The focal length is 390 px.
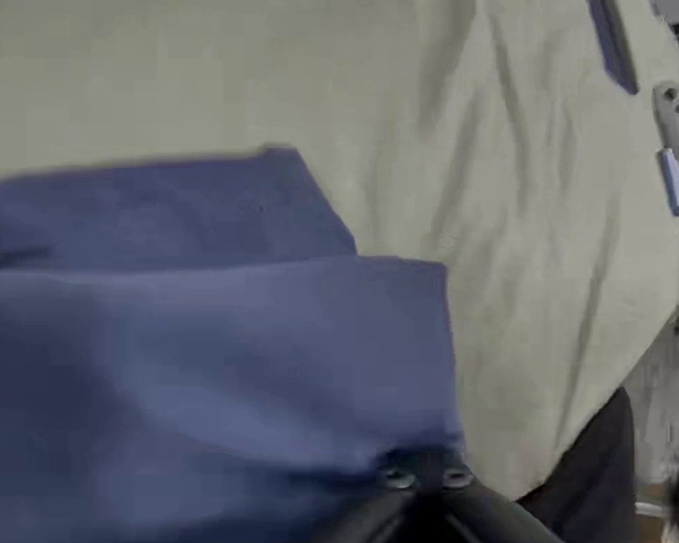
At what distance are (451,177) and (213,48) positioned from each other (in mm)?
103

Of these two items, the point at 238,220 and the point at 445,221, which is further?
the point at 445,221

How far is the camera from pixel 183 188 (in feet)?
0.337

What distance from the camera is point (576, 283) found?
0.660 feet

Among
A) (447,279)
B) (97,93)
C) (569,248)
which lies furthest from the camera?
(569,248)

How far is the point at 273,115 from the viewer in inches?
4.56

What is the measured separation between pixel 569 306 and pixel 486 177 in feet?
0.315

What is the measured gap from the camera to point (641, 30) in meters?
0.364

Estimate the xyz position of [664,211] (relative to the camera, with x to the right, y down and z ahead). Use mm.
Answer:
(332, -67, 305)

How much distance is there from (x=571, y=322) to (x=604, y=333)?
0.050 meters

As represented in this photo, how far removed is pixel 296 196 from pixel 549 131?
0.166 metres

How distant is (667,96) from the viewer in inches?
12.59

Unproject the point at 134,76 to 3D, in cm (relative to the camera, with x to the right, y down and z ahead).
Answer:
(-6.1, -5.4, 9.4)

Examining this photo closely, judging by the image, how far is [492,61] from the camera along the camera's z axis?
17.2 cm

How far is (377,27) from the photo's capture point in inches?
5.40

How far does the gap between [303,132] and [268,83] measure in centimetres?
2.0

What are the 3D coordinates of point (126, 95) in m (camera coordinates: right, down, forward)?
(-0.061, -0.048, 0.094)

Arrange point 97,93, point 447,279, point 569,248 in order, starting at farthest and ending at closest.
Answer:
point 569,248
point 447,279
point 97,93

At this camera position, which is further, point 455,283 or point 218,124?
point 455,283

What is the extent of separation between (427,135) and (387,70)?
0.101 feet

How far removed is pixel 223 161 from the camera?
0.356 ft

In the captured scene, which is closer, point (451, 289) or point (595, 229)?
point (451, 289)

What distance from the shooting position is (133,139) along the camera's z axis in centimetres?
9.5
